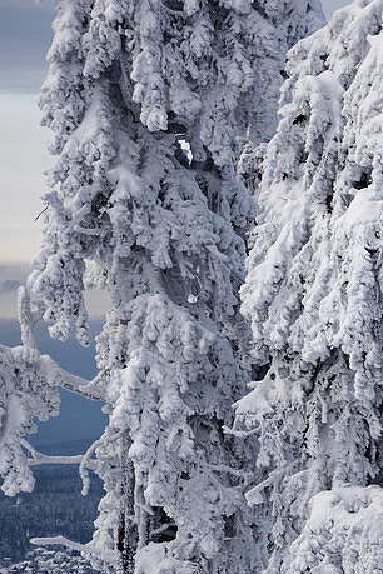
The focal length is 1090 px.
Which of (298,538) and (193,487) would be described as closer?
(298,538)

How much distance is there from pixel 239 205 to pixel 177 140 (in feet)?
4.16

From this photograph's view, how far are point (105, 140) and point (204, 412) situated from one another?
12.4 feet

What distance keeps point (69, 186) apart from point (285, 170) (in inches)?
105

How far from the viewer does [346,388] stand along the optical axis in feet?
39.8

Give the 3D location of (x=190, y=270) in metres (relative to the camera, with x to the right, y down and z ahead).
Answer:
(-0.01, -0.20, 14.21)

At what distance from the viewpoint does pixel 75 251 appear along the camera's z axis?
1339cm

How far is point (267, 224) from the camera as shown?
40.4 feet

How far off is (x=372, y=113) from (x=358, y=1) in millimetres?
1708

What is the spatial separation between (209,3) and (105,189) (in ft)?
8.85

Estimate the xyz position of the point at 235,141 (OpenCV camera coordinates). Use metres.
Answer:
(0.57, -1.84, 14.21)

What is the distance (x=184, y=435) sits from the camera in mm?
13333

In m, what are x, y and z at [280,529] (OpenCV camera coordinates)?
(1.05, 2.86, 12.68)

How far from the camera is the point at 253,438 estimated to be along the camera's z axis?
1516cm

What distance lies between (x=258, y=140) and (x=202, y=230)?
70.8 inches

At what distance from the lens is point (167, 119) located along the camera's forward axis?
13.5 m

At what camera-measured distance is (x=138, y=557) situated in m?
14.4

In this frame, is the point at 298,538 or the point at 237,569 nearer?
the point at 298,538

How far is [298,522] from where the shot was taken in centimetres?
1259

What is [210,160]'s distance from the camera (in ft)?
49.3

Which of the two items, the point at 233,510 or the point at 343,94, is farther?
the point at 233,510
